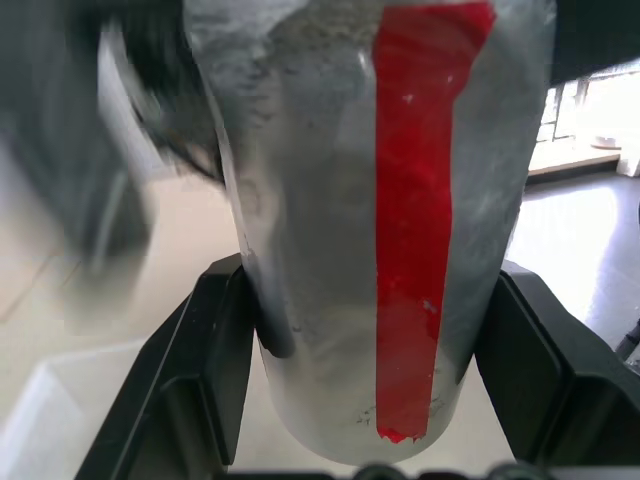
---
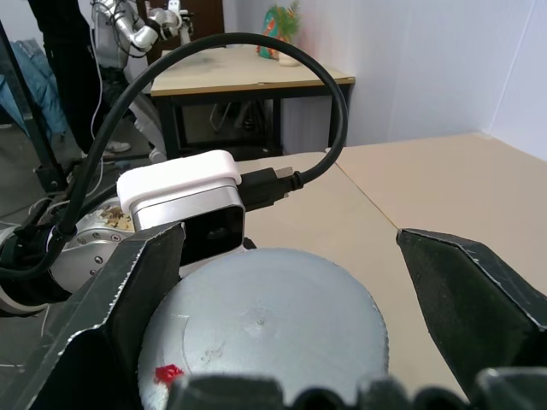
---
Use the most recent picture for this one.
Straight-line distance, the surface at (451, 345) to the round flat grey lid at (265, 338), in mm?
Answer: About 44 millimeters, straight-line.
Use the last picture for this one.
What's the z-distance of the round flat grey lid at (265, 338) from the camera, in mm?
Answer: Around 67 millimeters.
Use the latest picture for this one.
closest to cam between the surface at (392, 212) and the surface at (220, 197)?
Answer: It looks like the surface at (220, 197) is nearer.
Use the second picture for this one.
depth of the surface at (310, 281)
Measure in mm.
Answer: Estimated at 77 millimeters.
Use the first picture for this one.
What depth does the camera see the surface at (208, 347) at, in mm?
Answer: Looks like 64 millimeters.
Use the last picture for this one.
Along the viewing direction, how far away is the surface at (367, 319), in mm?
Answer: Estimated at 69 millimeters.
